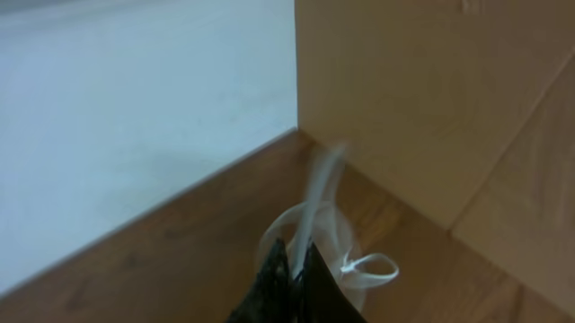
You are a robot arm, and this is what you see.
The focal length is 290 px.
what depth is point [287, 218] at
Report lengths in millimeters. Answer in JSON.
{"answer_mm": 562}
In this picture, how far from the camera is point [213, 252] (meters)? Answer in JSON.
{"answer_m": 0.512}
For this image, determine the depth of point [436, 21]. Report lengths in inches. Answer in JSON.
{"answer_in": 14.6}
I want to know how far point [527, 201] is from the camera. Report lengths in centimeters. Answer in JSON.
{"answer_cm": 39.8}
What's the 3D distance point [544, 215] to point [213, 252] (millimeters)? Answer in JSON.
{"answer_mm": 500}
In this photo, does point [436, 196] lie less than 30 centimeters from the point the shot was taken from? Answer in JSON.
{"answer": false}
